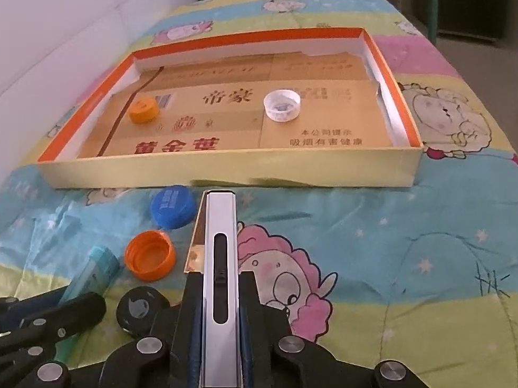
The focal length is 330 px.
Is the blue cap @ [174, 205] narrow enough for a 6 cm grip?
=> Yes
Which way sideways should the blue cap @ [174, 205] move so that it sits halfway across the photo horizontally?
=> Right
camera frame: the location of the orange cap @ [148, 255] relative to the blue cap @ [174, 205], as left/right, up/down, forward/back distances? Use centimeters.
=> Left 1.5 cm, down 3.1 cm, back 1.1 cm
